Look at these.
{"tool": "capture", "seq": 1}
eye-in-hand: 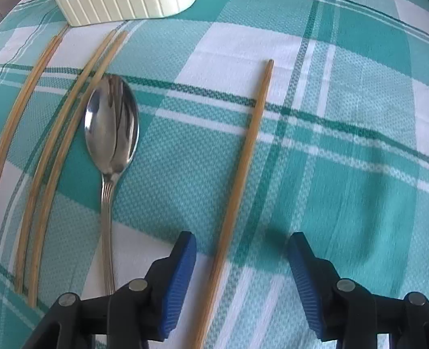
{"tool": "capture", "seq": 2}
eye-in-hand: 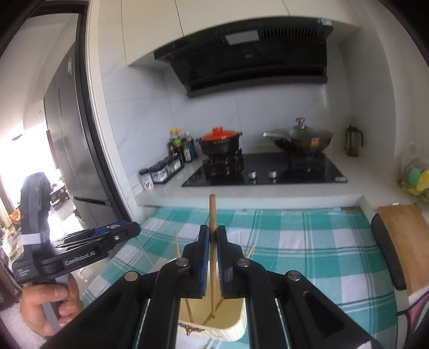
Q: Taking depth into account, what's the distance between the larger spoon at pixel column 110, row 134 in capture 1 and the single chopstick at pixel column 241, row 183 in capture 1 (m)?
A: 0.082 meters
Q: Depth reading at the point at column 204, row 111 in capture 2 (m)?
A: 1.046 meters
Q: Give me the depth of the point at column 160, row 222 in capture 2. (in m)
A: 0.644 meters
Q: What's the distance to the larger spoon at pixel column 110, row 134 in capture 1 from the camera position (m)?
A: 0.138 meters
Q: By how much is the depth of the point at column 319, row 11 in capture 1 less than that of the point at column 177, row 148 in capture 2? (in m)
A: 0.894 meters
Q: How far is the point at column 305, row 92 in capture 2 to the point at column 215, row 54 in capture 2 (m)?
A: 0.583 meters
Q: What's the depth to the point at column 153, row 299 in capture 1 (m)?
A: 0.075 meters
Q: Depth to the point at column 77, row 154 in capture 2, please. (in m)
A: 0.771 meters
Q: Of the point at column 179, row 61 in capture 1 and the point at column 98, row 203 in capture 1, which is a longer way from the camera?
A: The point at column 179, row 61 in capture 1
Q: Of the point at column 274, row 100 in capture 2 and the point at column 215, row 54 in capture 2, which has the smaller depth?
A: The point at column 215, row 54 in capture 2
